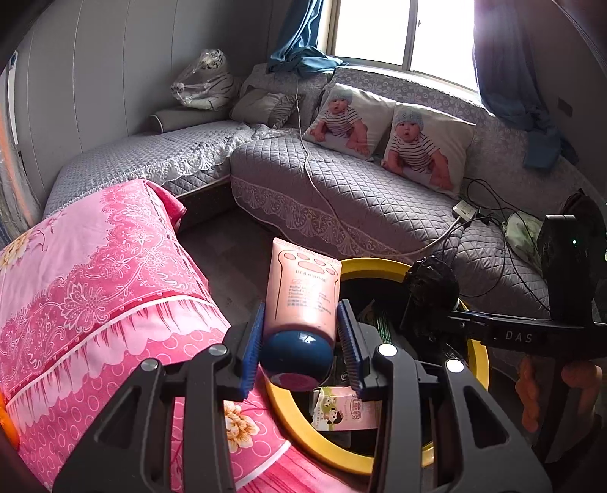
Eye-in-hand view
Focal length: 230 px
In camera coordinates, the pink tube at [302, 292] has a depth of 11.7 centimeters.
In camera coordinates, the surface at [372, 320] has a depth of 31.6 centimeters.
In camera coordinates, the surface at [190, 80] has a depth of 117.9 centimeters.
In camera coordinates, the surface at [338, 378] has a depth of 28.4 centimeters.
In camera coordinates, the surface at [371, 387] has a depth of 6.7 centimeters.
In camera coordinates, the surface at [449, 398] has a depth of 5.2 centimeters.
